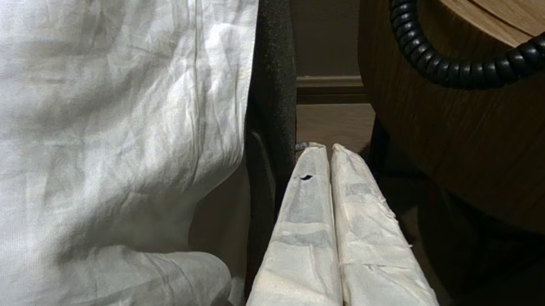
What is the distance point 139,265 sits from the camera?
0.193m

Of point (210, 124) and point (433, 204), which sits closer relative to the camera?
point (210, 124)

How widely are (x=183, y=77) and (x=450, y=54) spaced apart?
0.149 meters

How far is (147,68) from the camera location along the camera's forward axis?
22.0 cm

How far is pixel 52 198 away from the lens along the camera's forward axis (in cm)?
16.2

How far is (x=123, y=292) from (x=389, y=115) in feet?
0.787

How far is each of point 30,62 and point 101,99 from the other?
3.1 cm

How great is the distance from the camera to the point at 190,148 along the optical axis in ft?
0.720

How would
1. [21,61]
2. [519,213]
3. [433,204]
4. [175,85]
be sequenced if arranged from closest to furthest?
[21,61] < [175,85] < [519,213] < [433,204]

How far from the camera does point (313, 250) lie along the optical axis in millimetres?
84

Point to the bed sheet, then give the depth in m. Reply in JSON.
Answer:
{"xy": [60, 154], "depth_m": 0.170}

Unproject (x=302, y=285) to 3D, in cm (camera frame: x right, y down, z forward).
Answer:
(0.6, 2.5, 7.6)

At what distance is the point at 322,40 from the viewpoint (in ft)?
2.651

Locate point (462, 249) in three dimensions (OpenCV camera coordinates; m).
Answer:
(0.342, 0.173, 0.720)

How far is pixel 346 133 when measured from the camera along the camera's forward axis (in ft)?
2.914

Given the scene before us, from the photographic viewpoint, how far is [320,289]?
75mm

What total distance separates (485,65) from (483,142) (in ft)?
0.258

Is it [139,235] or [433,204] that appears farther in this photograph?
[433,204]
